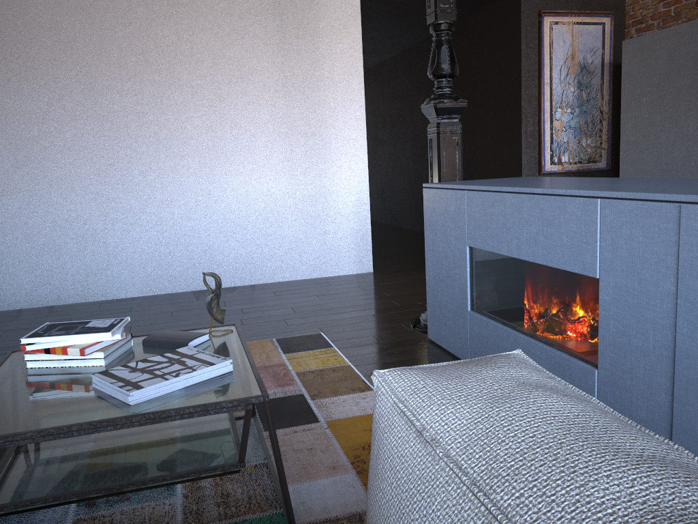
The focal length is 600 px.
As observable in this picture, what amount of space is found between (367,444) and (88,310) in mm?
3119

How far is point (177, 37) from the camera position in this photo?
15.3 ft

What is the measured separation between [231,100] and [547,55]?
9.43 ft

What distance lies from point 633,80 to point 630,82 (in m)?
0.04

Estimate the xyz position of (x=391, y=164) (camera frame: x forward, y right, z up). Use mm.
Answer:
(8999, 634, 1515)

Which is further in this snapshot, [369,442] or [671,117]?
[671,117]

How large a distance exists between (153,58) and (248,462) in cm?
365

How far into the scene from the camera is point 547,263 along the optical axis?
2.12 metres

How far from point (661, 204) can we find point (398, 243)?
5.51 meters

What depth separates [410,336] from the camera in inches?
132

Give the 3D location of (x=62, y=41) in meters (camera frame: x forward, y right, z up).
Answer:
(4.45, -2.11, 1.65)

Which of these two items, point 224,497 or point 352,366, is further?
point 352,366

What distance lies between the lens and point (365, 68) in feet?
31.2

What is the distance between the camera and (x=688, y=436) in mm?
1586

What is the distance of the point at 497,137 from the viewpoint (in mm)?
6019

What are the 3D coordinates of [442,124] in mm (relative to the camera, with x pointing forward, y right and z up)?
(3297, 508, 771)

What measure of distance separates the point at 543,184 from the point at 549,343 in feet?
2.06

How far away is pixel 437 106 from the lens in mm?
3250

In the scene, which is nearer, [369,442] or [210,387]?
[210,387]

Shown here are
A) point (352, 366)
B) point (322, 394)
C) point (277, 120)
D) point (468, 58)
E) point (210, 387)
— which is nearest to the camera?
point (210, 387)

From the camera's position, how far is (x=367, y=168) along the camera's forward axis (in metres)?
5.23

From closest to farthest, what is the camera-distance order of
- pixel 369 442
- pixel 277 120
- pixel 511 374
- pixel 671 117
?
pixel 511 374
pixel 369 442
pixel 671 117
pixel 277 120

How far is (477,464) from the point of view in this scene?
0.66 meters
